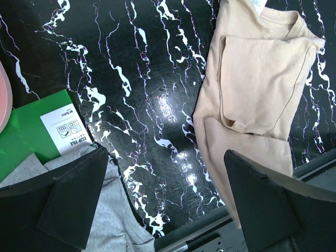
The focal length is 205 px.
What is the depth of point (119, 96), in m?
0.346
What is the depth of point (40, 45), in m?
0.307
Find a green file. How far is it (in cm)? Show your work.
Pixel: (26, 136)
Endpoints: (23, 106), (46, 160)
Span in pixels = √((46 - 23)² + (160 - 106)²) = 59 px
Real span ≈ 9.1 cm
Depth = focal length · real span / span in pixels = 205 · 9.1 / 59 = 31.6 cm
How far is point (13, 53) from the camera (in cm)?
30.0
